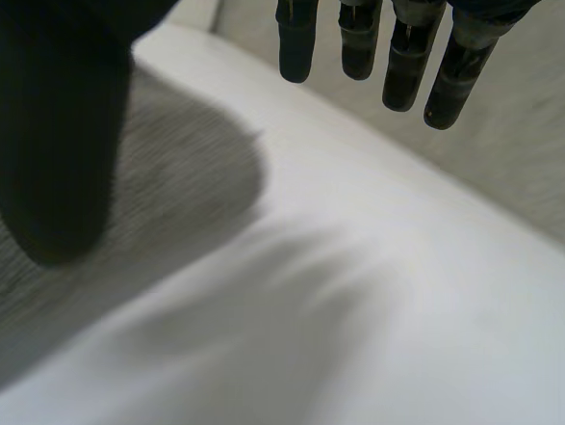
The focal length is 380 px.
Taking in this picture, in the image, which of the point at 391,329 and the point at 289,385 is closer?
the point at 289,385

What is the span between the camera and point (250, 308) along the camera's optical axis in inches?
7.52

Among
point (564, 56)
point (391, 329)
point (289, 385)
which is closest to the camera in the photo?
point (289, 385)

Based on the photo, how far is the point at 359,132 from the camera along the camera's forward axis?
2.021ft

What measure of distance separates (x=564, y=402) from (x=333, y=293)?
147 millimetres

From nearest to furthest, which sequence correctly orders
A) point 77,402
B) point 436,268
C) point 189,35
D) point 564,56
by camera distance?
1. point 77,402
2. point 436,268
3. point 564,56
4. point 189,35

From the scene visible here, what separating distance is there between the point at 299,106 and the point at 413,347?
464 mm

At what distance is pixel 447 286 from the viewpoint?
0.919 ft

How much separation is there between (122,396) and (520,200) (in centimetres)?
58.3

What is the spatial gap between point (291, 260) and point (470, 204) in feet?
1.245

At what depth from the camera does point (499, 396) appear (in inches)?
7.86

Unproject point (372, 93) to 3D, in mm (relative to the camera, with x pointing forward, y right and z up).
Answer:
(662, 157, 207)

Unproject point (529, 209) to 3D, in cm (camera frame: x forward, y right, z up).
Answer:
(54.2, 35.7, 0.4)

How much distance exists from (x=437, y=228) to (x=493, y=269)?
6.1 centimetres

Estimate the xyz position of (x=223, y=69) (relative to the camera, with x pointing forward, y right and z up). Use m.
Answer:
(0.611, -0.095, 0.230)

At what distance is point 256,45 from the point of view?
0.802m

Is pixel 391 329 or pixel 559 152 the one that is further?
pixel 559 152

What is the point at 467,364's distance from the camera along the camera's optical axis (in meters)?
0.213

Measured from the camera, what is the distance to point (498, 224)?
0.486 meters

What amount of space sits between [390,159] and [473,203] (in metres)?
0.128

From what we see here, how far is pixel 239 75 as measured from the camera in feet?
2.026

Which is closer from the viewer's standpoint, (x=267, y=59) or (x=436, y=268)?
(x=436, y=268)

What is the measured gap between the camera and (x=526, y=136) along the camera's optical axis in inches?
20.85
